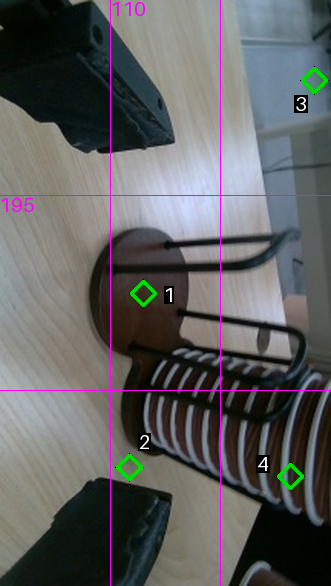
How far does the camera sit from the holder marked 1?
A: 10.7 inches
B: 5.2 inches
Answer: A
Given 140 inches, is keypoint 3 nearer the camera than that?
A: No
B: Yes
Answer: B
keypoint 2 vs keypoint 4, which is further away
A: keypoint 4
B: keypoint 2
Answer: B
